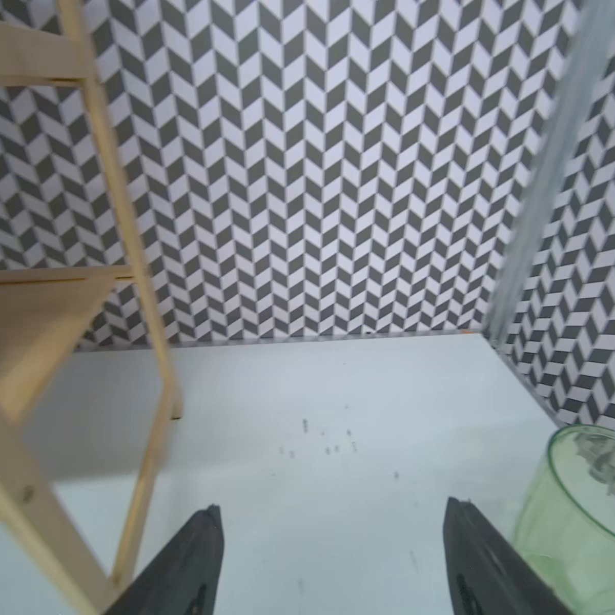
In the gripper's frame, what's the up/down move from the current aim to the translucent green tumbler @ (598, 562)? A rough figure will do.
Nudge it 11 cm down.
